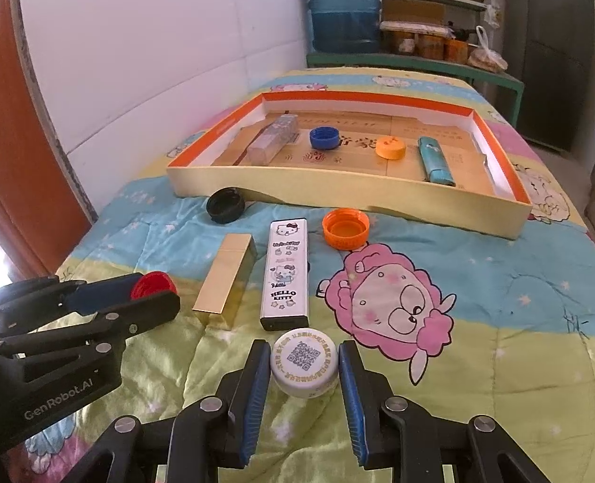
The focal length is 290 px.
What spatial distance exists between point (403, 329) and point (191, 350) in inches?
4.53

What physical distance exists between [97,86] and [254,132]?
0.203 meters

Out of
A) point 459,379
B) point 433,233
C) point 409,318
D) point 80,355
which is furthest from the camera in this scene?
point 433,233

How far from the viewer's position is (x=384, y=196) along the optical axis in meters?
0.195

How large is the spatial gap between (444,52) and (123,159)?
110.3 cm

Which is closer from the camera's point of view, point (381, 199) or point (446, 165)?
point (381, 199)

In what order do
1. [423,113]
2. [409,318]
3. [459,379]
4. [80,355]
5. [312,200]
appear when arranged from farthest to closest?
[423,113] → [312,200] → [409,318] → [459,379] → [80,355]

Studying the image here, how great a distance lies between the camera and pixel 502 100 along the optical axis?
1.632 metres

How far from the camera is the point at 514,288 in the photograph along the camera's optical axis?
0.484 ft

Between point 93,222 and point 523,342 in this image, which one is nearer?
point 523,342

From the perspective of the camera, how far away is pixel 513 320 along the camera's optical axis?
5.19 inches

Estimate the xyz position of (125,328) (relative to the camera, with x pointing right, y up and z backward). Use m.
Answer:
(-0.085, -0.040, -0.121)

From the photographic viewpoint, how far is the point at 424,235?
0.187 metres

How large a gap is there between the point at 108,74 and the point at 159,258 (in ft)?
0.810

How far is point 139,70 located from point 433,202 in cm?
37.1

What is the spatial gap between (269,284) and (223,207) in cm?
9.2

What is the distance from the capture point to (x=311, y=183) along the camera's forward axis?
0.678 feet

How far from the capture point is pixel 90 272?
0.200 metres

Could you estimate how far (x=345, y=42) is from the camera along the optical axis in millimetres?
872

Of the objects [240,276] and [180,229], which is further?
[180,229]

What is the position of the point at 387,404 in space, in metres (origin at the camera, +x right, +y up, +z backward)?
(0.026, -0.047, -0.072)

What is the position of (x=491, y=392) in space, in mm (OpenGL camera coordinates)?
(96, -72, -105)

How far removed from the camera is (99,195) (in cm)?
27.6
